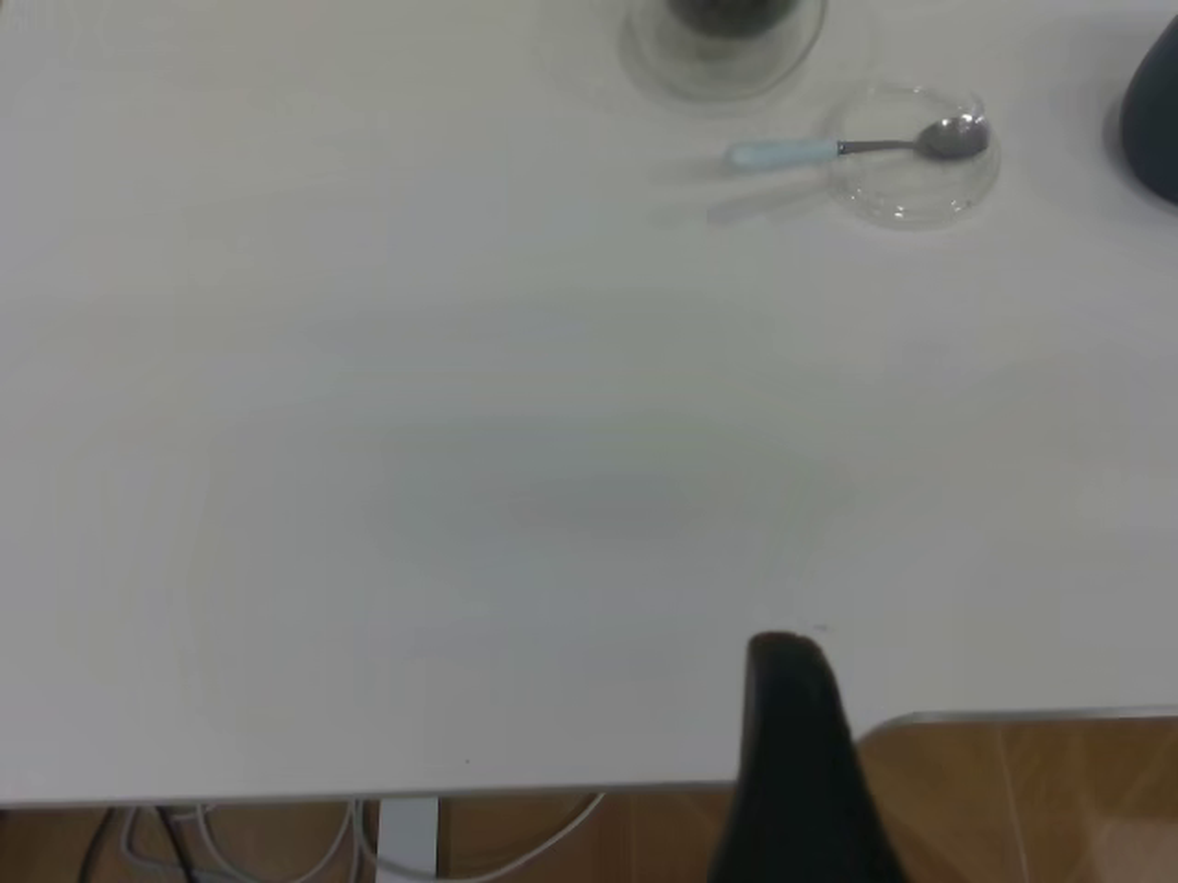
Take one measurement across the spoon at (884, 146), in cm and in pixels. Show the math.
Physical size: about 13.4 cm
Opposite edges: (730, 166), (989, 134)
Size in the image = sqrt((989 - 730)^2 + (166 - 134)^2) = 261 px
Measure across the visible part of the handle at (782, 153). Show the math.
Physical size: about 5.7 cm
Opposite edges: (725, 159), (837, 149)
Size in the image = sqrt((837 - 725)^2 + (159 - 149)^2) = 112 px
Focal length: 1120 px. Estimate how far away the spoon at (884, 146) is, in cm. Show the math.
Distance from the camera = focal length * physical size / size in the image = 1120 * 13.4 / 261 = 57.5 cm
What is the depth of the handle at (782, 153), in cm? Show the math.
Distance from the camera = focal length * physical size / size in the image = 1120 * 5.7 / 112 = 57.0 cm
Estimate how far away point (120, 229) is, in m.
0.559
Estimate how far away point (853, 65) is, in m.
0.604
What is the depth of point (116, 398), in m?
0.521
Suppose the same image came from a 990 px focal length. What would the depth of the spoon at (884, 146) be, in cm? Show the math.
Distance from the camera = focal length * physical size / size in the image = 990 * 13.4 / 261 = 50.8 cm
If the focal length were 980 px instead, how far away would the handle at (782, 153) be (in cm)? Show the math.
Distance from the camera = focal length * physical size / size in the image = 980 * 5.7 / 112 = 49.9 cm
